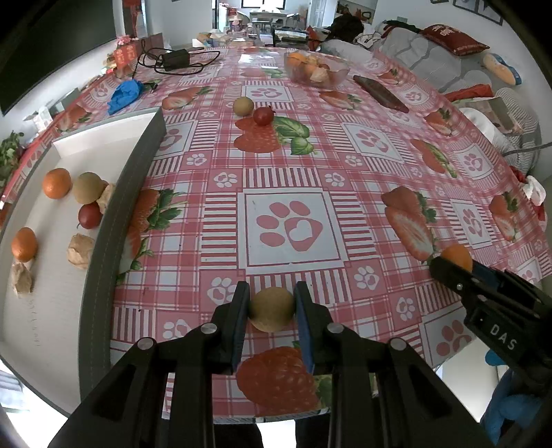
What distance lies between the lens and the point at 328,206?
16.8 centimetres

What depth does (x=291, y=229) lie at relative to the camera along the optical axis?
15.4 cm

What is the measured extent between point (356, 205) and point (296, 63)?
298 millimetres

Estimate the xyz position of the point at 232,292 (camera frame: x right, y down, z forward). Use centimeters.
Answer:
(-2.4, 3.6, 12.8)

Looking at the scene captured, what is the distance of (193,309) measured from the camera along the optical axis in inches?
4.70

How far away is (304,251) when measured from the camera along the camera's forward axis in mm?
146

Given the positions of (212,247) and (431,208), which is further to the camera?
(431,208)

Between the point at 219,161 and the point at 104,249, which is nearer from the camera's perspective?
the point at 104,249

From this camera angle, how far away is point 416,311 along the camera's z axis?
126 mm

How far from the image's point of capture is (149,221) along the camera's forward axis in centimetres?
14.8

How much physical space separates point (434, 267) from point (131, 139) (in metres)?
0.338

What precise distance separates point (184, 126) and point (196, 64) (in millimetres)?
326

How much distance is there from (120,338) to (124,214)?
92 mm

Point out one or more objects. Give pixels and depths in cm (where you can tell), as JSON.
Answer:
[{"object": "white tray", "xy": [58, 275]}, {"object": "red fruit", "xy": [263, 116], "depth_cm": 20.8}, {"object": "worktop", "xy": [345, 192], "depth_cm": 17.7}]

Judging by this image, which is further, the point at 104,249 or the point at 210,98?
the point at 210,98

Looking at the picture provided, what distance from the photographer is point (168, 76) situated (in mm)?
327

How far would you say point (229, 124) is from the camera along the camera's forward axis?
0.220 meters

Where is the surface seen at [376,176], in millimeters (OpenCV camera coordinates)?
(109, -61, 193)
